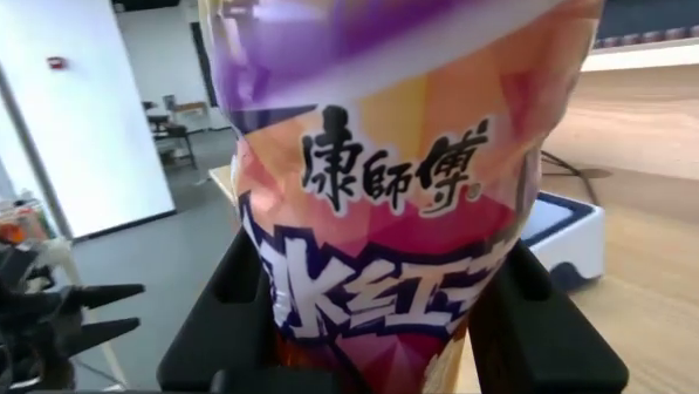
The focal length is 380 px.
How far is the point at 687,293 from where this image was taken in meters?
0.319

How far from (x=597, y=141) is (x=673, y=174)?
0.112 m

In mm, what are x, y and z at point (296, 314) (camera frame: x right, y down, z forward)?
(-10, 22, 72)

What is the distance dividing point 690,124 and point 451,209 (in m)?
0.620

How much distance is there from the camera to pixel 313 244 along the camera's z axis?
0.205 feet

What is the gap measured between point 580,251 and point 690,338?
0.090m

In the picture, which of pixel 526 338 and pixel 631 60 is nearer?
pixel 526 338

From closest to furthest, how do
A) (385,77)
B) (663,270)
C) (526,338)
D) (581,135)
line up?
(385,77) → (526,338) → (663,270) → (581,135)

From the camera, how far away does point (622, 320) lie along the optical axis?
11.94 inches

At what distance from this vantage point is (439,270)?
0.065 m

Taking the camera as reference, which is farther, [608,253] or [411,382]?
[608,253]

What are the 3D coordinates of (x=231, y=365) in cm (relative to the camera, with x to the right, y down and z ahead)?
(-2.1, 2.9, 6.5)

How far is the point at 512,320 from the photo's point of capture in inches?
2.99

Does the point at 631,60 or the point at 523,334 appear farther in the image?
the point at 631,60

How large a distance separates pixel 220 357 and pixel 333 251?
0.093 feet

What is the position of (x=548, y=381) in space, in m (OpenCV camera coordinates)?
(0.033, 0.031, 0.064)

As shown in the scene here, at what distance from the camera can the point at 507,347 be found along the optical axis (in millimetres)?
76

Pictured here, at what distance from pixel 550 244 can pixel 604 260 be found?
0.119 metres

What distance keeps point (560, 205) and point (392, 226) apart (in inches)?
13.83

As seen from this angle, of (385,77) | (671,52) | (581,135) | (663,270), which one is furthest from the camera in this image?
(581,135)

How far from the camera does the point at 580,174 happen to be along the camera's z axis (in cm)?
61.5

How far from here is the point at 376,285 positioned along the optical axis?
6.6 centimetres

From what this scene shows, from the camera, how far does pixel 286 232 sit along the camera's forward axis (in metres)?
0.063
